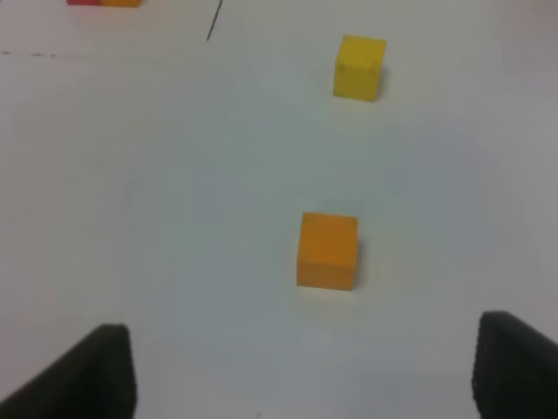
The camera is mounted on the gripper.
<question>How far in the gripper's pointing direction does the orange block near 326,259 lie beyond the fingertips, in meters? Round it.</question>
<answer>0.21 m</answer>
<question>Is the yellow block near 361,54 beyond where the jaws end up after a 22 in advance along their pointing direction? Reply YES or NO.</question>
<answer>NO</answer>
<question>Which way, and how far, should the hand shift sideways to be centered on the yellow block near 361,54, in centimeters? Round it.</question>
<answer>Right: 8 cm</answer>
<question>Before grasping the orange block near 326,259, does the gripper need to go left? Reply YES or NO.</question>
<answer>NO</answer>
